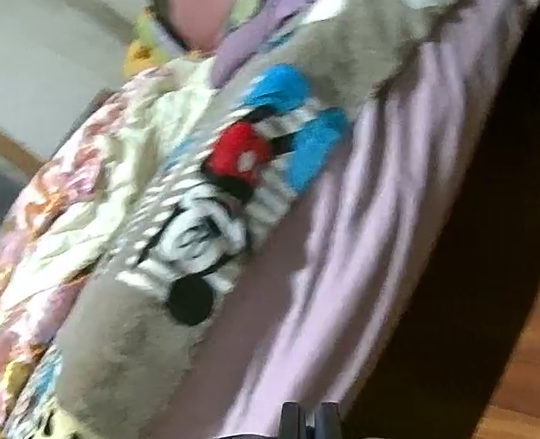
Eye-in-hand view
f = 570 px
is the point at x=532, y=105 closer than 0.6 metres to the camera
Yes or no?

No

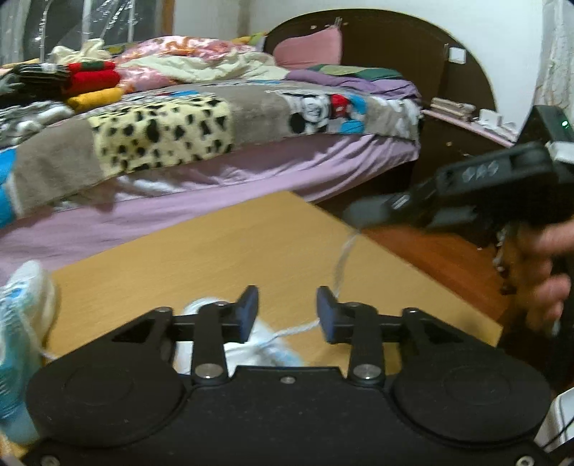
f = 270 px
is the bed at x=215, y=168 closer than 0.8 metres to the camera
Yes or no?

Yes

